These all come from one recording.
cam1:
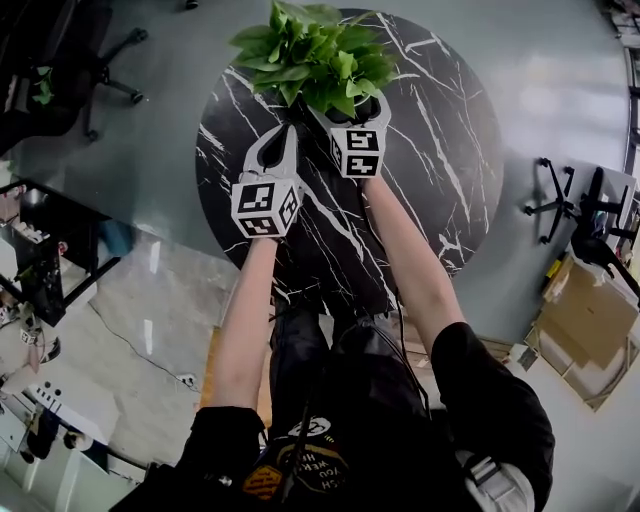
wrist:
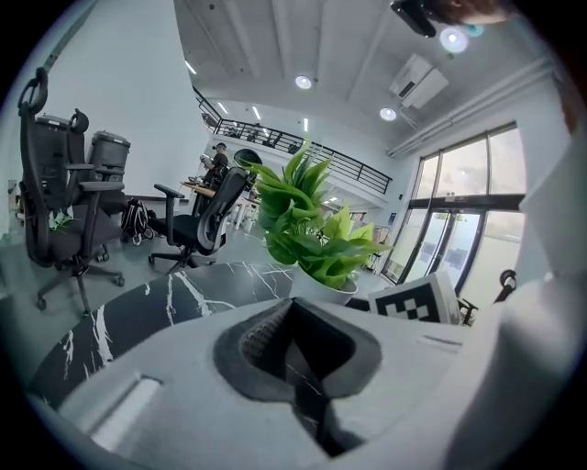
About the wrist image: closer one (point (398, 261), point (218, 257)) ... Point (218, 257)
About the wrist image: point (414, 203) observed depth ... 3.5m
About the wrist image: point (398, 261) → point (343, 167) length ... 3.8m
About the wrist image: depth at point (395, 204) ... 4.1m
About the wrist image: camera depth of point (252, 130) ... 4.9m
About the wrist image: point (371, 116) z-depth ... 3.8m
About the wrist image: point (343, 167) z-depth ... 4.8m
